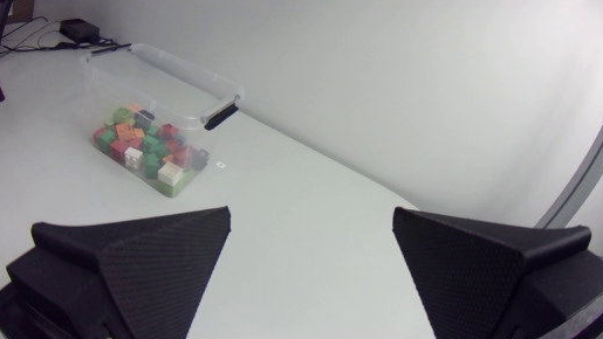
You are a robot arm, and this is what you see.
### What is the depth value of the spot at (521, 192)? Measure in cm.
64.0 cm

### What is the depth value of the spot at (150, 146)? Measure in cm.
36.6 cm

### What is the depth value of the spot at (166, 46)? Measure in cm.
76.3 cm

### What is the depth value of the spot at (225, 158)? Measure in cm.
57.3 cm

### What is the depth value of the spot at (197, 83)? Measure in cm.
46.7 cm

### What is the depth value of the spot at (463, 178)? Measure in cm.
68.8 cm

